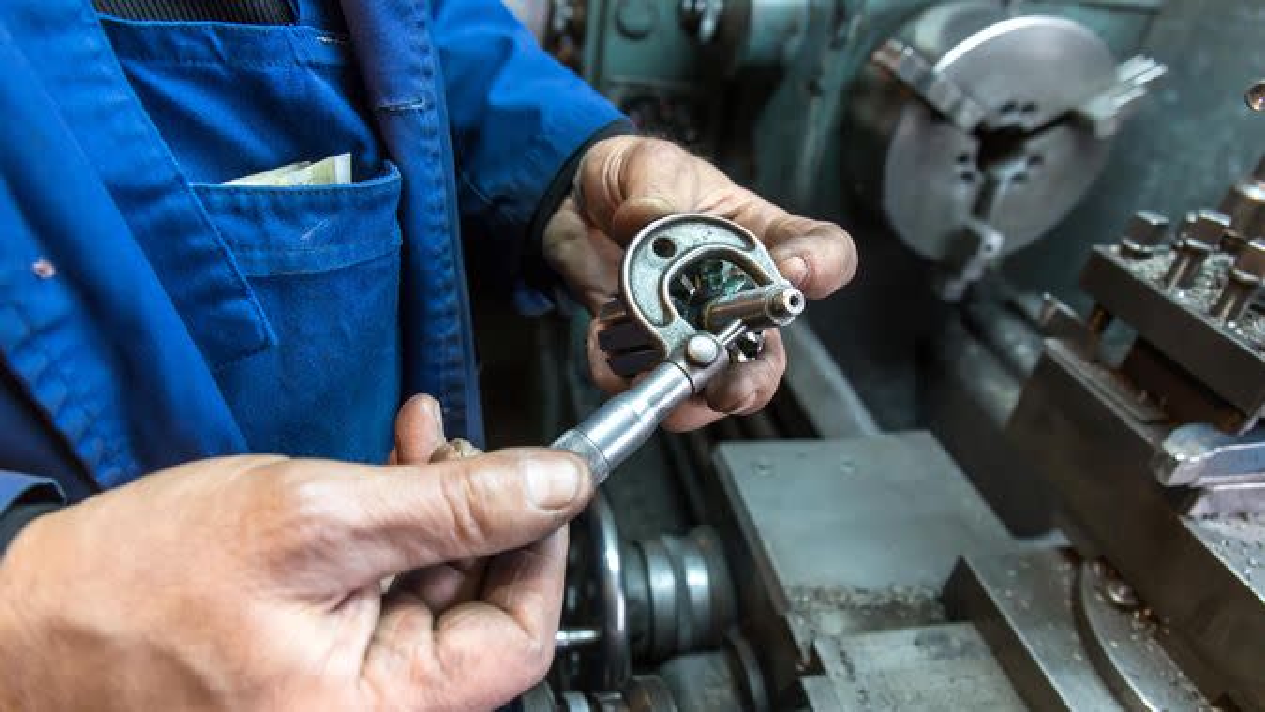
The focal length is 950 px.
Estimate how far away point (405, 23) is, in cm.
37.1
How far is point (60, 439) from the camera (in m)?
0.299
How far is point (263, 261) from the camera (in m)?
0.347
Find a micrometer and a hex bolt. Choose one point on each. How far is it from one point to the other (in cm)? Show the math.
Micrometer: pixel (679, 326), depth ≈ 33.9 cm
Hex bolt: pixel (1194, 246), depth ≈ 36.4 cm
Gap across the image ≈ 20.2 cm
Depth gap = 36.4 - 33.9 = 2.5 cm
Distance = sqrt(gap across the image^2 + depth gap^2) = sqrt(20.2^2 + 2.5^2) = 20.4 cm
